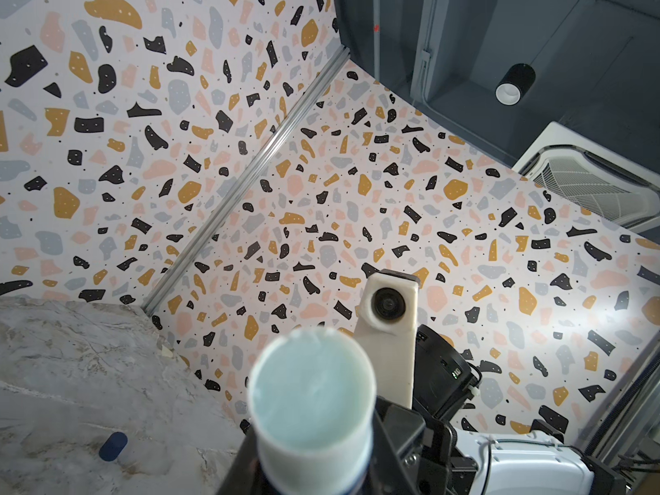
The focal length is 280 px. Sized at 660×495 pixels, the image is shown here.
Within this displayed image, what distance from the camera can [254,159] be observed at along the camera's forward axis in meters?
0.833

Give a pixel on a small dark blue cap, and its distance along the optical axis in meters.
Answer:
[113,446], 0.372 meters

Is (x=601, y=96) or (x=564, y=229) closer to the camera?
(x=564, y=229)

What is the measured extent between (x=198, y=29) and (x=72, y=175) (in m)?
0.339

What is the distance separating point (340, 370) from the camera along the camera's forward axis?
6.3cm

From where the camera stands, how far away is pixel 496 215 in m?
0.764

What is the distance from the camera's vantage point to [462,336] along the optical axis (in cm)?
69.1

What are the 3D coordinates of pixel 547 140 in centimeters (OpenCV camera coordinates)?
(156.7, -71.6, 209.4)

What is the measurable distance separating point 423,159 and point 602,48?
239.3 centimetres

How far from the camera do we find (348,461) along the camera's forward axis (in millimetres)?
59

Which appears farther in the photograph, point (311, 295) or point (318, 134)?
point (318, 134)

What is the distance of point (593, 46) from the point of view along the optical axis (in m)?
2.153

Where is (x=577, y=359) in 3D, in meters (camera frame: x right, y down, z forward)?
(0.556, 0.237, 0.632)

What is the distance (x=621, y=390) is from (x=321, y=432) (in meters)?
0.861

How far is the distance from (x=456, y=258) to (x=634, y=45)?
98.12 inches

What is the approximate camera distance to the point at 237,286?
2.585ft

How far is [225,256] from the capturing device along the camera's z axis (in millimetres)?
812

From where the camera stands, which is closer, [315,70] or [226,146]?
[226,146]
